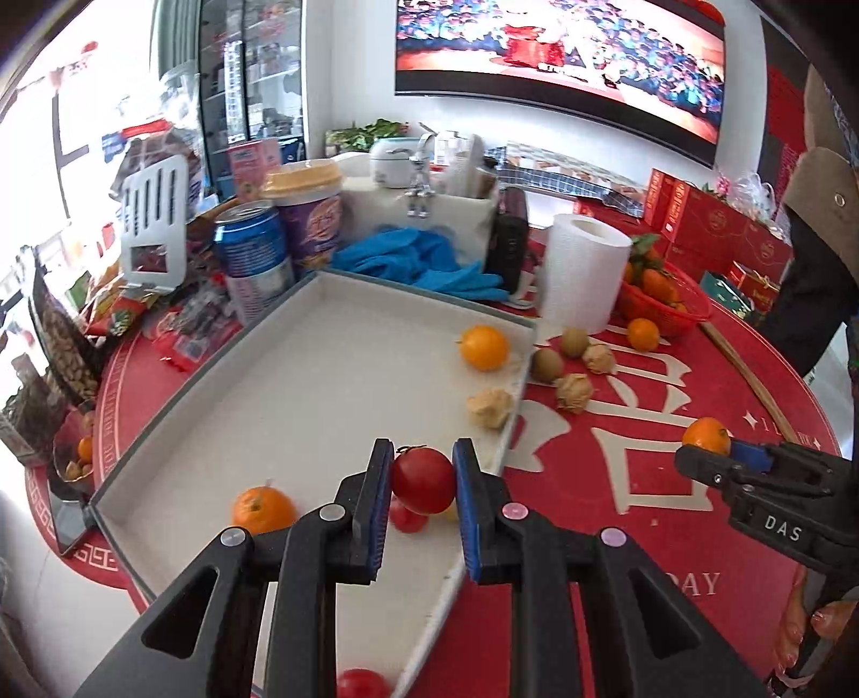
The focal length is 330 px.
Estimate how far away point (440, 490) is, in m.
0.105
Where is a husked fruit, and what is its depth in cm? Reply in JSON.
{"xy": [490, 407], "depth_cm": 20.0}
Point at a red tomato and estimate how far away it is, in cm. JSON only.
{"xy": [423, 479], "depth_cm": 10.5}
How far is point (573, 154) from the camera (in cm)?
142.9
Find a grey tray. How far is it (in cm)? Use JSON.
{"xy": [333, 280], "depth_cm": 29.6}
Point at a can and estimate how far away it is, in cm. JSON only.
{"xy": [255, 257], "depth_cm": 23.4}
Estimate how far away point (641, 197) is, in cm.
122.1
